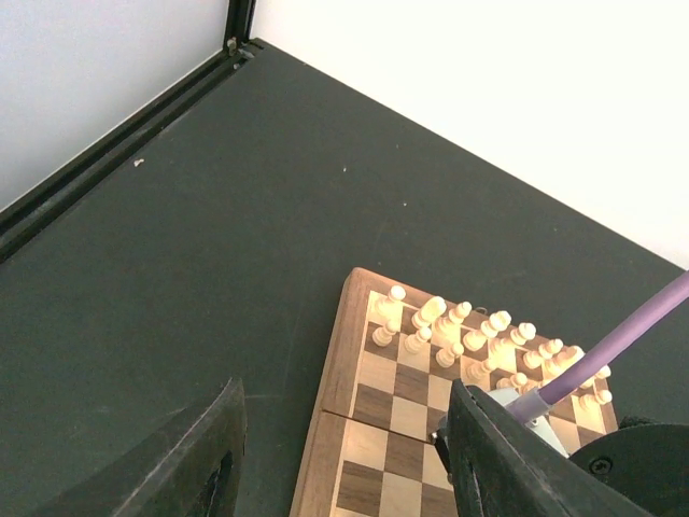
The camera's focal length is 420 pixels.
Give the horizontal offset in the image from the fingertips to the checked wooden chessboard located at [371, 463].
Right: 1.6cm.
left/right distance from the fingertips to the pale chessmen located at [383, 334]
Right: 2.8cm.
what's the forward distance to the checked wooden chessboard from the fingertips along the approach axis
Approximately 13.7cm.
After a 10cm push forward along its pointing axis, is the end effector still shy of the pale chessmen located at [383, 334]? (Y/N)
Y.
How far above or below the gripper's pointing line is the checked wooden chessboard in the wrist camera image?
Down: 18.8cm.
